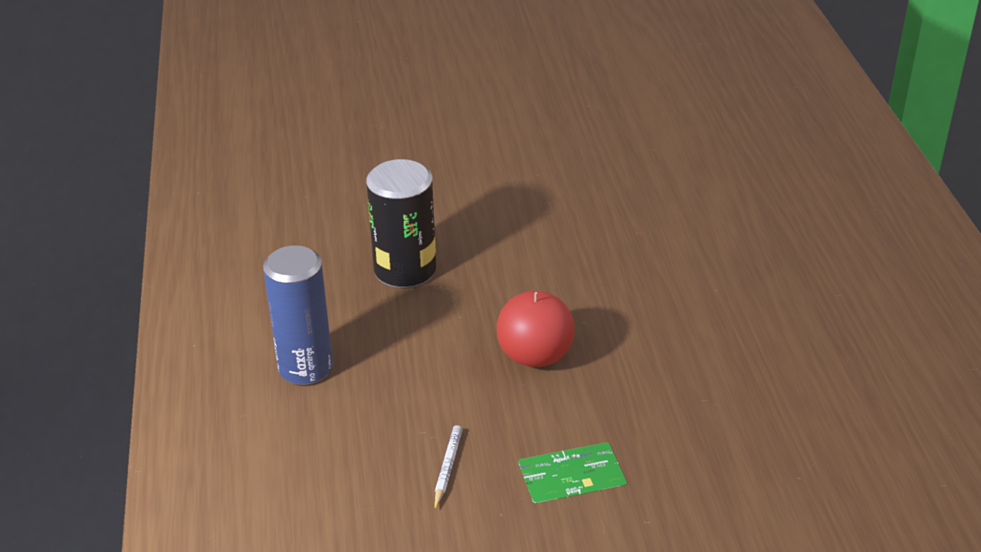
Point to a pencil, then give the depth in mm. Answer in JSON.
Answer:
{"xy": [447, 463], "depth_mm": 1227}

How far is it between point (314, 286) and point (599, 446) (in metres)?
0.297

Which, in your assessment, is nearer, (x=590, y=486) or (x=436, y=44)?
(x=590, y=486)

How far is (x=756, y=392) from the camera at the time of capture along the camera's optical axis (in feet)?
4.285

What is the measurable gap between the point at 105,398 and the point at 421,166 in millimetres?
1396

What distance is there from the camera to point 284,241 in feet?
4.920

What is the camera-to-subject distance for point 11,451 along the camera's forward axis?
2.474m

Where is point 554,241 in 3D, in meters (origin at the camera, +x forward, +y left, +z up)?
(1.494, -0.069, 0.037)

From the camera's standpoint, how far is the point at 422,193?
1367 millimetres

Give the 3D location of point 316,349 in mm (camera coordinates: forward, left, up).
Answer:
(1295, 163, -70)

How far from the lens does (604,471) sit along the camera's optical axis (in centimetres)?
122.7

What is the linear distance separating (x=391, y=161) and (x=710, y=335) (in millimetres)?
367

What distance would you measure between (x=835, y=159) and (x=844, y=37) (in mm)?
2139

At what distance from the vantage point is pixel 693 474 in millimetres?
1224

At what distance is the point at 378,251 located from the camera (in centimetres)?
141.3

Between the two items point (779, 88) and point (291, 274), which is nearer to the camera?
point (291, 274)

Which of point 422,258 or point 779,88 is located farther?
point 779,88

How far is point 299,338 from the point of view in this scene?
1279 mm
